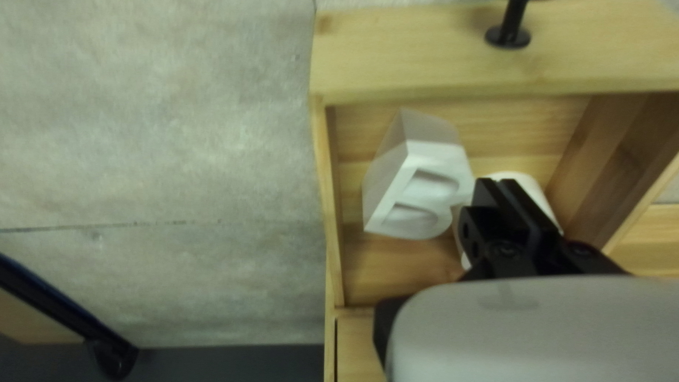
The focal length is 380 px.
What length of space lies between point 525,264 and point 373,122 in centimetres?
13.2

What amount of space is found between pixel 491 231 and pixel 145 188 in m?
0.245

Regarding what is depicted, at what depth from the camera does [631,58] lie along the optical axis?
0.447 ft

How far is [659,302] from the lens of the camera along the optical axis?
0.248 feet

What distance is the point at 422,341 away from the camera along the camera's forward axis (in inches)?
2.79

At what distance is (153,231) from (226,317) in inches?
7.65

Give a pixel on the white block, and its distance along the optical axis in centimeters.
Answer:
(424,151), 19.1 centimeters

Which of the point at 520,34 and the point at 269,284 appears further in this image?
the point at 269,284

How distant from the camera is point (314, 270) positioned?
37.6 cm

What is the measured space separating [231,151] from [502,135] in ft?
0.559

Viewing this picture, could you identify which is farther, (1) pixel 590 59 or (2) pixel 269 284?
(2) pixel 269 284

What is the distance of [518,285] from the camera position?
8.1cm

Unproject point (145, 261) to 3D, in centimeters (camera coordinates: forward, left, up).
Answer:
(36.1, 18.5, -6.7)

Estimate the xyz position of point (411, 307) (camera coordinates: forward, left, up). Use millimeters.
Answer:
(79, -15, -24)

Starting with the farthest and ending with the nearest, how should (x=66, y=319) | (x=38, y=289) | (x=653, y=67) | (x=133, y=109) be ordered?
(x=66, y=319) → (x=38, y=289) → (x=133, y=109) → (x=653, y=67)

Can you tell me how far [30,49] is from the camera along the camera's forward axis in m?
0.193

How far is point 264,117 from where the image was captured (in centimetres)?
22.8

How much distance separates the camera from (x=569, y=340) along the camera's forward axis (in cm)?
6.8

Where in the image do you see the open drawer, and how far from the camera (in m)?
[328, 212], 0.180 m
